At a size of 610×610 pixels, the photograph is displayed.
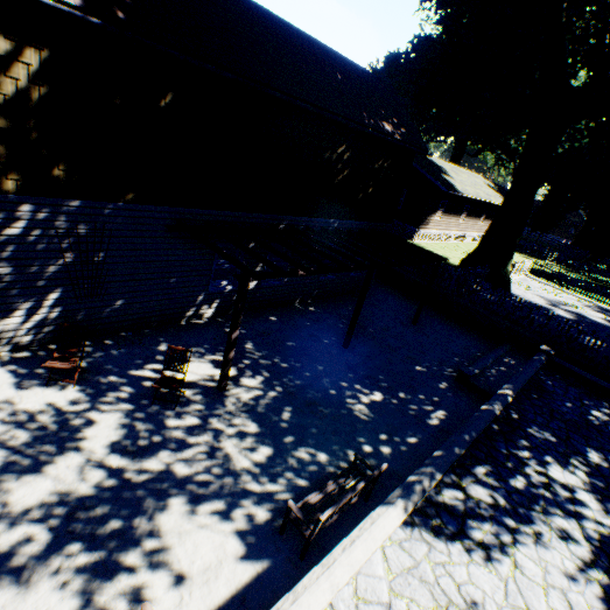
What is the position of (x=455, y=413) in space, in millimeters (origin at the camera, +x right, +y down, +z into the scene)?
(4375, 3093, 10703)

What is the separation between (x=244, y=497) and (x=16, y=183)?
7185 millimetres

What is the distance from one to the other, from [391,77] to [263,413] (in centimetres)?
7322

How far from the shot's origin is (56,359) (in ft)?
26.6

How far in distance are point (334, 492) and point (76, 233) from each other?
752 cm

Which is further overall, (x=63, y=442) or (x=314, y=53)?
(x=314, y=53)

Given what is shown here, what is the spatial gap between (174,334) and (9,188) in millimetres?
5031

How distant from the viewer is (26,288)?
8327 mm

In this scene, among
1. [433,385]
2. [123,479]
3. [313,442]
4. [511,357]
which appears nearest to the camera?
[123,479]

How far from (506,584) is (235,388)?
6382 millimetres

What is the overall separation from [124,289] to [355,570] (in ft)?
26.5

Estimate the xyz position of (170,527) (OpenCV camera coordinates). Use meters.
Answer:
(-2.04, 3.40, 6.13)

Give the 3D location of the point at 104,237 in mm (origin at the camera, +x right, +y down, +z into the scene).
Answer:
(-4578, -1597, 8848)

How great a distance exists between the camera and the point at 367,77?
1474 centimetres

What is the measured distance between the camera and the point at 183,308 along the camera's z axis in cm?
1132

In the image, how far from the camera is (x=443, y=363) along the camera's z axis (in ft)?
43.8

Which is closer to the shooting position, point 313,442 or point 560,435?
point 313,442

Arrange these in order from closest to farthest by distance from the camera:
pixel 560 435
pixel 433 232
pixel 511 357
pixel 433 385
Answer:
pixel 560 435
pixel 433 385
pixel 511 357
pixel 433 232

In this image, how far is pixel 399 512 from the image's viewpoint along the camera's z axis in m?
5.70

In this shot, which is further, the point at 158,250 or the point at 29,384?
the point at 158,250

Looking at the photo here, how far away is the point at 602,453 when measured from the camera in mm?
8895

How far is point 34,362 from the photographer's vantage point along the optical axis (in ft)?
28.3

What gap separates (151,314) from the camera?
10668mm
